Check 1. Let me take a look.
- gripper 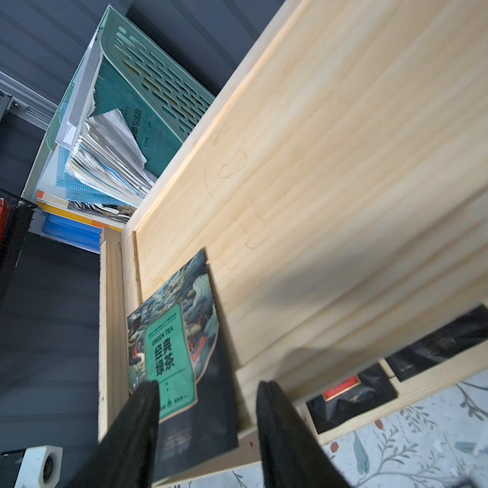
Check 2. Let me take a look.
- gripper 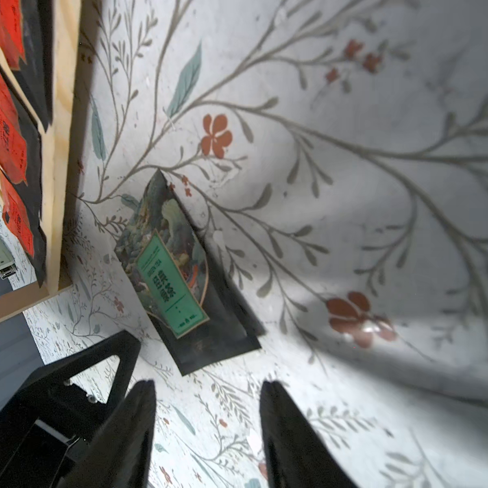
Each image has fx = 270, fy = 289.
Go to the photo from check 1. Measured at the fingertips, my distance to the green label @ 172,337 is 0.057m.
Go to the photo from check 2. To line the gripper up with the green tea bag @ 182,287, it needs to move 0.015m to the left.
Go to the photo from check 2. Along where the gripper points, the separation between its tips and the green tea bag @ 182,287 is 0.051m.
